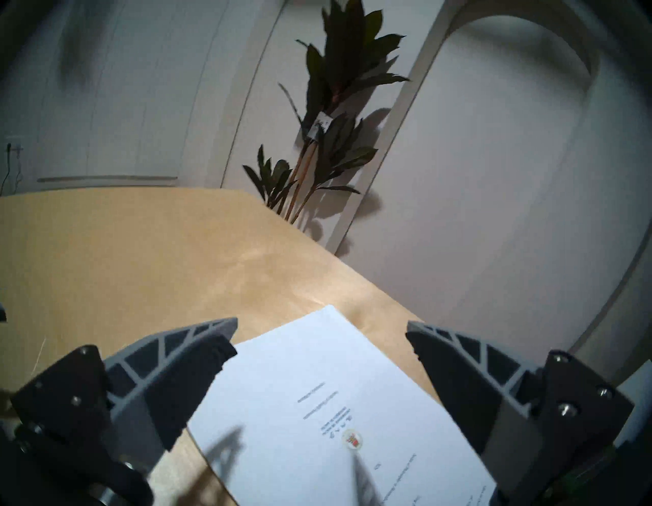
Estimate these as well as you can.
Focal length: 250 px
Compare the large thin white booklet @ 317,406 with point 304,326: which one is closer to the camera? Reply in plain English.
The large thin white booklet @ 317,406, by the look of it.
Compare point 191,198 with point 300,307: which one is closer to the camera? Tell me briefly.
Point 300,307, by the look of it.
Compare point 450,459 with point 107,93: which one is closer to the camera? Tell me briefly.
Point 450,459, by the look of it.
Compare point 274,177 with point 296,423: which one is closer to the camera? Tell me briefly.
Point 296,423, by the look of it.
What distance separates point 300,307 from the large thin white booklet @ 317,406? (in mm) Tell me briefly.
Approximately 144 millimeters.
